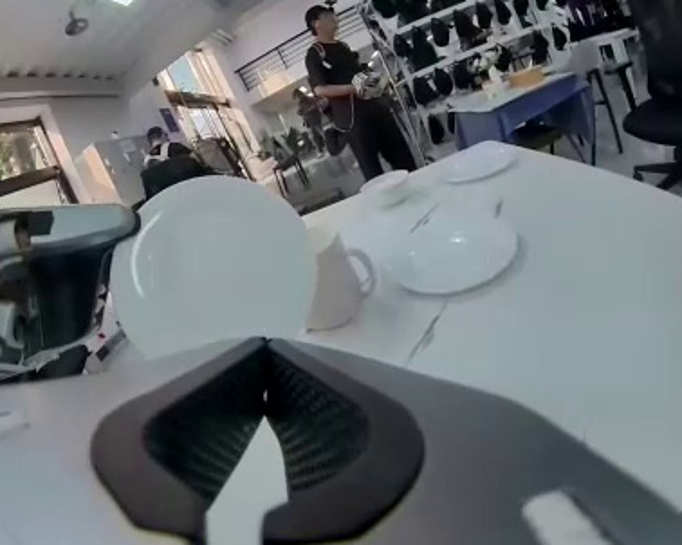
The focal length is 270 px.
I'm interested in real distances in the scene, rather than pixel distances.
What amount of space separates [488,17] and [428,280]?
2.880 metres

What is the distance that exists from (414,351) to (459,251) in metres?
0.145

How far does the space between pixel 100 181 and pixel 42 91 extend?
1244 millimetres

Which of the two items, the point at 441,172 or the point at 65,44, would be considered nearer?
the point at 441,172

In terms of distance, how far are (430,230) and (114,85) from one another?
4274 mm

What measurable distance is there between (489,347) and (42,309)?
0.341 metres

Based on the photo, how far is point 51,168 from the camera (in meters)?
1.728

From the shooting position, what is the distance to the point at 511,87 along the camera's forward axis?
1543 mm

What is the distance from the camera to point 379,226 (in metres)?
0.497

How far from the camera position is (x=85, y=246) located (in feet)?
0.443

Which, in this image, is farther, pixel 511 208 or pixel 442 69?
pixel 442 69

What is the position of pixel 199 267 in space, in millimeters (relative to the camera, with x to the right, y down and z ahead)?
(-103, 0, 184)

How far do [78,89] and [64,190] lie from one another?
1260mm

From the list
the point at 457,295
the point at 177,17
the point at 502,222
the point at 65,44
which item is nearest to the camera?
the point at 457,295

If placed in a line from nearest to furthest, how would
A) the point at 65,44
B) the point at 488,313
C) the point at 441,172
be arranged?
1. the point at 488,313
2. the point at 441,172
3. the point at 65,44

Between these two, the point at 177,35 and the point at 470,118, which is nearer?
the point at 470,118

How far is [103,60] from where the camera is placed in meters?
1.729

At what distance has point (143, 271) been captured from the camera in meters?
0.168

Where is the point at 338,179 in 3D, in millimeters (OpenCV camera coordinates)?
(-5, -1199, 3453)

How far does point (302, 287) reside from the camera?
20.5cm

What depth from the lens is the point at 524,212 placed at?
1.128ft

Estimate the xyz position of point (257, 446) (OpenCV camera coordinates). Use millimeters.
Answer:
(-61, 148, 212)

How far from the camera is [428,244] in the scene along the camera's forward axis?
0.380 metres
